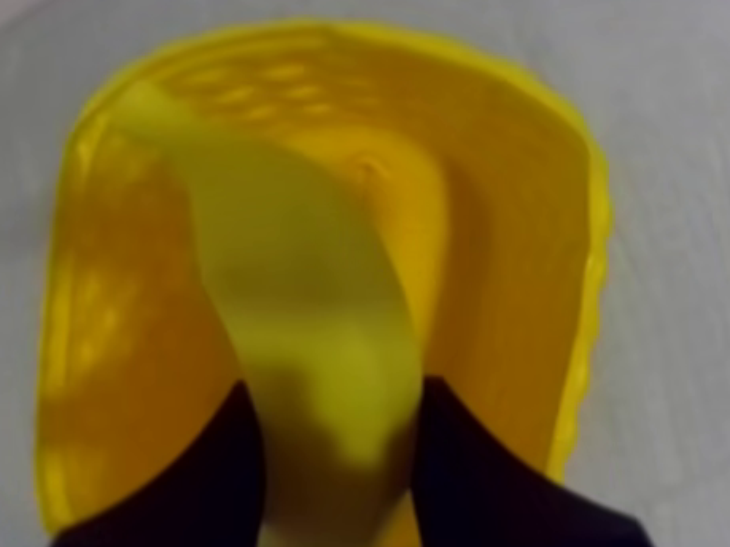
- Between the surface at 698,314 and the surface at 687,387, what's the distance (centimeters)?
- They're about 3.7 centimeters apart.
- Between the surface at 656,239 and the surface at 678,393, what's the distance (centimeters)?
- They're about 7.8 centimeters apart.
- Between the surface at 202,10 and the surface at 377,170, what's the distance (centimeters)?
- They're about 14.4 centimeters apart.
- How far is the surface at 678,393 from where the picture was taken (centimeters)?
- About 27.7 centimeters.
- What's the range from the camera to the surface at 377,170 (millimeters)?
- Roughly 288 millimeters.
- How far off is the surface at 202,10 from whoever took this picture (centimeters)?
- Roughly 31.9 centimeters from the viewpoint.
